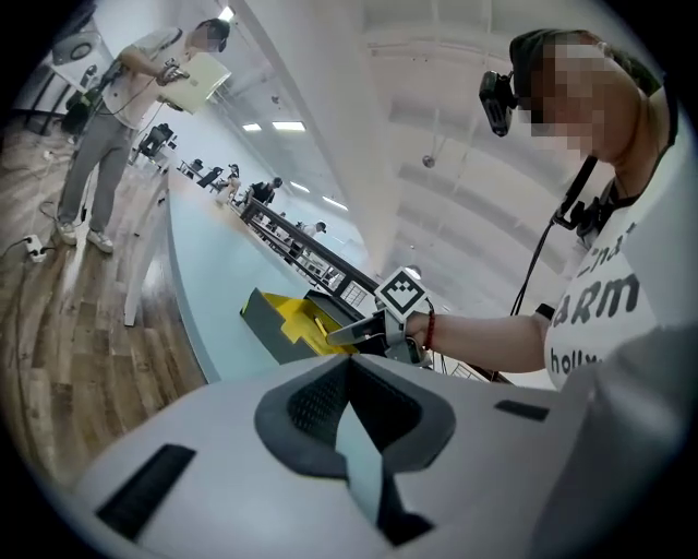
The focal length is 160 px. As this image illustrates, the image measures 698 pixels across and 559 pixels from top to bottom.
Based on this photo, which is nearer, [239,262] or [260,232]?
[239,262]

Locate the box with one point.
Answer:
(286, 322)

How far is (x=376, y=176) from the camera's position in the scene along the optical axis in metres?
2.98

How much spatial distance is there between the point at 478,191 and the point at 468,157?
0.69 metres

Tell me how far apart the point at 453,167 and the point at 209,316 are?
3507mm

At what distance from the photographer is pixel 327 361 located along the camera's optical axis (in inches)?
3.68

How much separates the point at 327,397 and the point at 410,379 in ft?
0.15

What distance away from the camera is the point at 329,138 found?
177.4 centimetres

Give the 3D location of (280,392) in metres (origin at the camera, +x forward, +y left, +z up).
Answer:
(0.061, 0.030, -0.050)

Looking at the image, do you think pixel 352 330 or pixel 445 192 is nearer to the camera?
pixel 352 330

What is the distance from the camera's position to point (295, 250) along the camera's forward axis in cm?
276.0

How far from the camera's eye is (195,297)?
18.5 cm

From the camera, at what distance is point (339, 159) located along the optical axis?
2147mm

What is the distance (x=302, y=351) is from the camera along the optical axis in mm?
202

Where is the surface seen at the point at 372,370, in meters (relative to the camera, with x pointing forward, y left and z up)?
(0.084, -0.013, -0.051)

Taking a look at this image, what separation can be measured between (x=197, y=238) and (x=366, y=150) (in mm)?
2913

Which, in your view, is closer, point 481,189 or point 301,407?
point 301,407

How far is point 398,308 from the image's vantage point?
0.24 m
